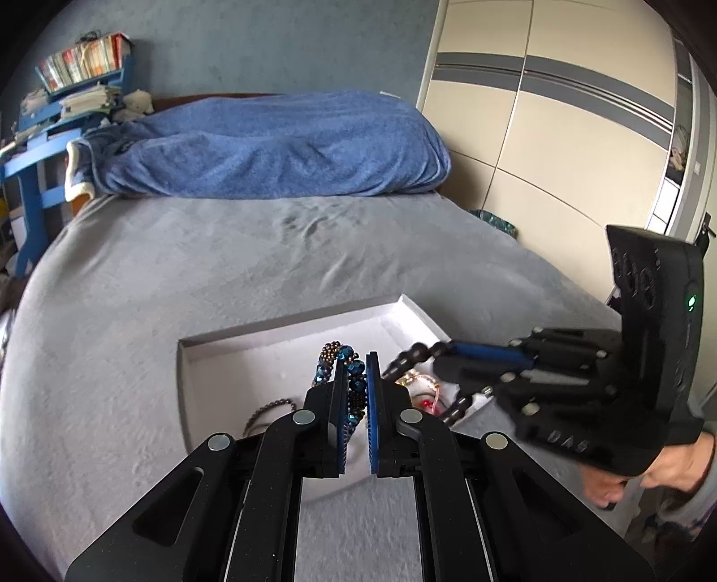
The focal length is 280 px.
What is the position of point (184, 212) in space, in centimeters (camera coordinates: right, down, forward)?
(-44.3, -21.3, 58.0)

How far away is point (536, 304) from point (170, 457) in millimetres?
652

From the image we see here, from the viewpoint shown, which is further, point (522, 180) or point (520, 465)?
point (522, 180)

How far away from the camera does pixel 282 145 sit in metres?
0.768

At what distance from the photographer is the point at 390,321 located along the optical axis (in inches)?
14.89

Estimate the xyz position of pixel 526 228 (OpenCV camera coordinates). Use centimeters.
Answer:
(88.8, -36.0, 124.0)

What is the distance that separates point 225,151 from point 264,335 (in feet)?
2.335

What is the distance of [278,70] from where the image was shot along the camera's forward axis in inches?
45.19

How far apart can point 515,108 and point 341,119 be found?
1013mm

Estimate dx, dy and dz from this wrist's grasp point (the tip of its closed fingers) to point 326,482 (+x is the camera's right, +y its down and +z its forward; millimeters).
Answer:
(-27, 125, 66)

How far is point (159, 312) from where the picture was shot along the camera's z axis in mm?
311

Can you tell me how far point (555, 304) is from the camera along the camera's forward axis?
1.689 feet

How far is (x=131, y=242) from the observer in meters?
0.426

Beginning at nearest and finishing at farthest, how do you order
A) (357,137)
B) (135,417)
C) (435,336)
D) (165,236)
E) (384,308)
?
(135,417)
(435,336)
(384,308)
(165,236)
(357,137)

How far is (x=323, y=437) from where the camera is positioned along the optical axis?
74 millimetres

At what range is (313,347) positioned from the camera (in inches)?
12.60

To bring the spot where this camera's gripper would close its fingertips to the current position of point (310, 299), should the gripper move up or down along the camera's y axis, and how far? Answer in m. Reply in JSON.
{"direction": "up", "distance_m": 0.031}

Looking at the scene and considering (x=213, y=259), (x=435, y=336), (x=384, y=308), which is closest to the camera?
(x=435, y=336)

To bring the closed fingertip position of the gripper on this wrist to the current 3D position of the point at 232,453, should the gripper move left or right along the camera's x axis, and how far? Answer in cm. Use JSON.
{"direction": "left", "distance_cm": 3.4}

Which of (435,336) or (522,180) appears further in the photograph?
(522,180)

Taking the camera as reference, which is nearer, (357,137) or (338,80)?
(357,137)

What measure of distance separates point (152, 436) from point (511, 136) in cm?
174.5

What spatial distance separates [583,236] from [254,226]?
1342mm

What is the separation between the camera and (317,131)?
0.853 meters

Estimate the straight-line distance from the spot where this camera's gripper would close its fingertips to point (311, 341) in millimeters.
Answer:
204

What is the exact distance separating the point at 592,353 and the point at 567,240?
1289mm

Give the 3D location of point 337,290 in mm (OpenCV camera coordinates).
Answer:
(-33, -9, 431)
